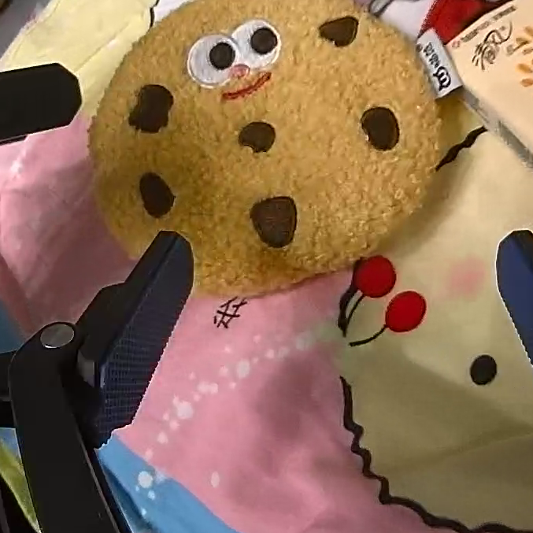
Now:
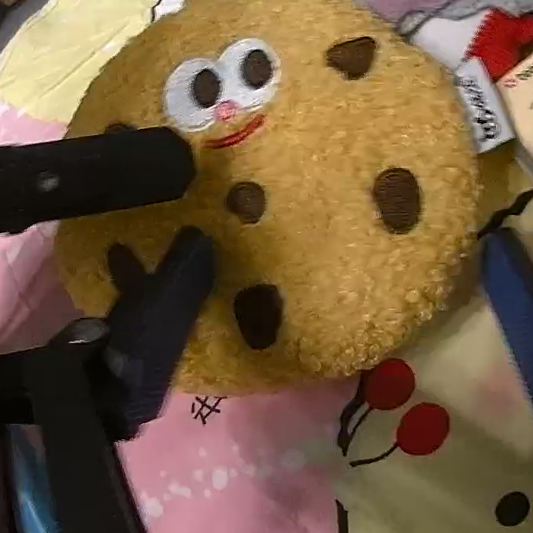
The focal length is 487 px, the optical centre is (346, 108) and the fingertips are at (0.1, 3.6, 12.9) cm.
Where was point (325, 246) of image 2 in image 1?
[328, 161]
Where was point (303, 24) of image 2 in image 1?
[299, 7]
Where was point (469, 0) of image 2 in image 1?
out of view
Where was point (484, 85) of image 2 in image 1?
[438, 48]
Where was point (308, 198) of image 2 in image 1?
[312, 128]
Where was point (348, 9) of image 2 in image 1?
out of view
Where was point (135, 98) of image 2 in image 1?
[163, 65]
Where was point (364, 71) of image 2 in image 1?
[349, 40]
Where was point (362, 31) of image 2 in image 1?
[346, 11]
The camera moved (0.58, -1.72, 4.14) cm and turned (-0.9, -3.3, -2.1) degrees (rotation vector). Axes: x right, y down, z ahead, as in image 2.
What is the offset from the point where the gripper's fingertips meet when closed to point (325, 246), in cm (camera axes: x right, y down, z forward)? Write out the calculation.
Match in image 1: (328, 161)
Lens distortion: small
Without the rotation = (328, 161) rotated by (0.9, 3.3, 2.1) degrees = (354, 153)
Shift in y = 153 - 246 = -93 px
Pixels from centre = 153 - 108 = 45 px
Depth = (focal length * move down - pixels from centre * move ahead) / shift = (487 * (-1.72) - 45 * 4.14) / (-93) = (-837.64 - 186.3) / (-93) = -1023.94 / (-93) = 11.0 cm
Right of the camera = (x - centre x) * depth / focal length = (325 - 346) * 11.0 / 487 = -0.5 cm
Down from the camera = (y - centre y) * depth / focal length = (246 - 108) * 11.0 / 487 = 3.1 cm
From the fingertips = (right, down, depth) - fingertips = (-0.5, 3.1, 11.0) - (0.1, 3.6, 12.9) = (-0.6, -0.5, -1.9) cm
Would closing now pinch that exact spot? yes
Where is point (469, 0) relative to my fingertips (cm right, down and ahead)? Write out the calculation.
Match in image 1: out of view, so can't triangulate
Depth by eye ≈ 14.0 cm
Right of the camera ≈ 3.7 cm
Down from the camera ≈ -3.2 cm
From the fingertips = (right, down, depth) - fingertips = (3.7, -3.2, 14.0) - (0.1, 3.6, 12.9) = (3.6, -6.8, 1.1) cm
Would closing now pinch that exact spot? no
